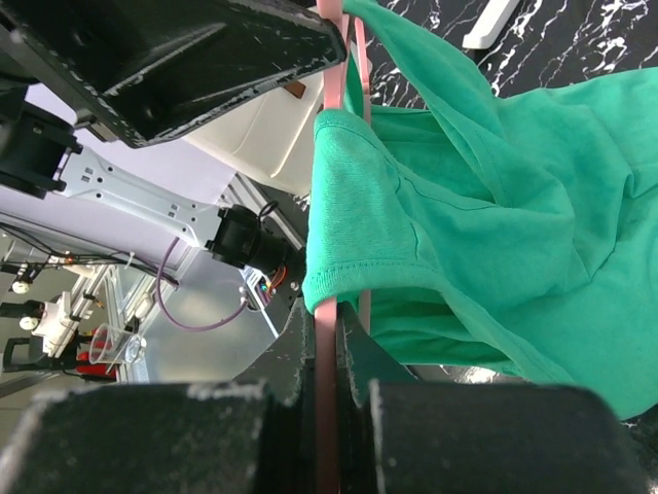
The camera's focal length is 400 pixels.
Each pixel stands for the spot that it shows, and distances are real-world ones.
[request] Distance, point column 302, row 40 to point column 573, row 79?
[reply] 44.7 centimetres
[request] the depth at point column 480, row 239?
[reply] 27.1 centimetres
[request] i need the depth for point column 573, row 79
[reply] 44.7 centimetres
